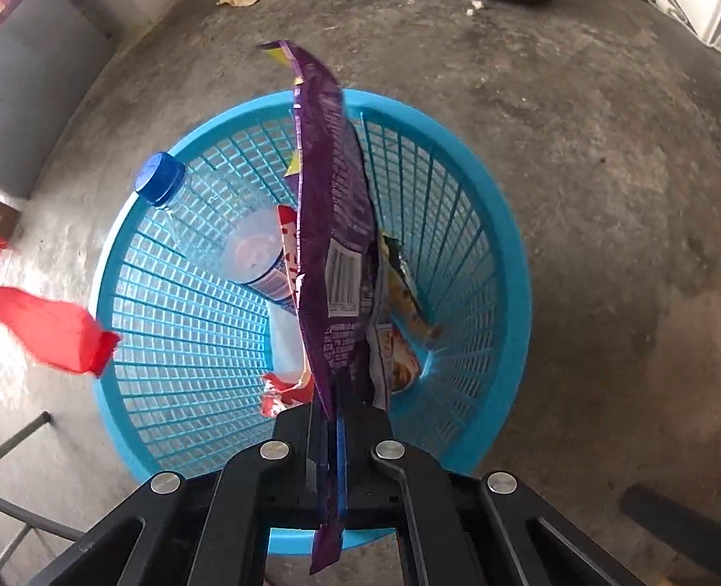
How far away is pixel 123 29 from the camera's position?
0.702 meters

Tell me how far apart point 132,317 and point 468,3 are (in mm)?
704

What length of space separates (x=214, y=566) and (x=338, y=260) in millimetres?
88

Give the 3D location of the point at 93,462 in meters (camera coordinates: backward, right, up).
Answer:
(-0.402, -0.424, -0.275)

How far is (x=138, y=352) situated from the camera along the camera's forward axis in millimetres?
206

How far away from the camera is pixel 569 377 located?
0.315 m

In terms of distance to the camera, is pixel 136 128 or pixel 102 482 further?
pixel 136 128

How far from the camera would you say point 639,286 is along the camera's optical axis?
0.318 m

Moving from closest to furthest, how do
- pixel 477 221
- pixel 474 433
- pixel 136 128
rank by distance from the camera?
1. pixel 474 433
2. pixel 477 221
3. pixel 136 128

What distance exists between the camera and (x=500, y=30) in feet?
1.436

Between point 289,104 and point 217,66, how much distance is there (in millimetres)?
520

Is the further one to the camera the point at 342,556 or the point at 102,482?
the point at 102,482

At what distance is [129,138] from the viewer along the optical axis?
1.796 ft

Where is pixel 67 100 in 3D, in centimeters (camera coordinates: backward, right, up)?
(-64.7, -83.6, 56.3)

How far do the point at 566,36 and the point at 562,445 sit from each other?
2.045ft

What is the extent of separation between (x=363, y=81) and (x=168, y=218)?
1.222 ft

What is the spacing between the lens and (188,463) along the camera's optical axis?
7.04 inches

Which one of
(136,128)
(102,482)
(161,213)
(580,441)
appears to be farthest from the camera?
(136,128)

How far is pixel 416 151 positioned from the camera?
0.607ft

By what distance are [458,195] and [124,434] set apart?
22.9cm

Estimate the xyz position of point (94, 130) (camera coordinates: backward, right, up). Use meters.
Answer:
(-0.602, -0.621, 0.388)

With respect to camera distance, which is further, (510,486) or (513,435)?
(513,435)

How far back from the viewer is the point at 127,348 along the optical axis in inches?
7.71
